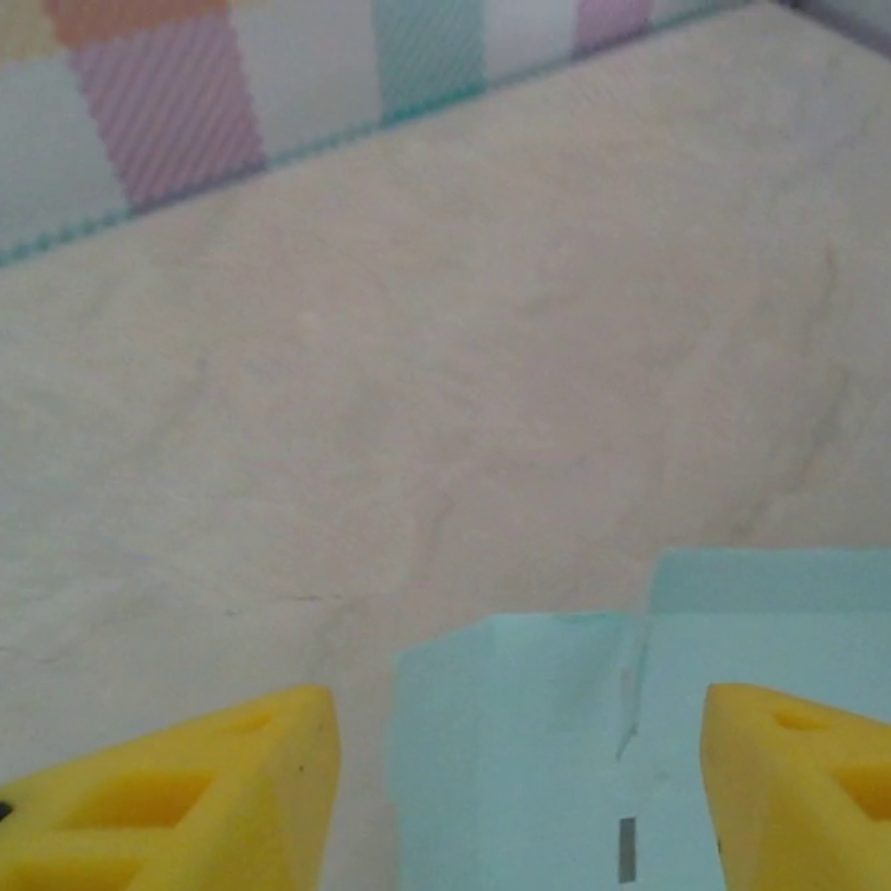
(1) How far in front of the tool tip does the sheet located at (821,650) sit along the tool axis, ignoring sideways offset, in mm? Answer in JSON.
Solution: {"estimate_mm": 107}
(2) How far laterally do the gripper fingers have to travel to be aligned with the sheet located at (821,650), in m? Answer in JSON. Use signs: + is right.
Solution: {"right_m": 0.095}
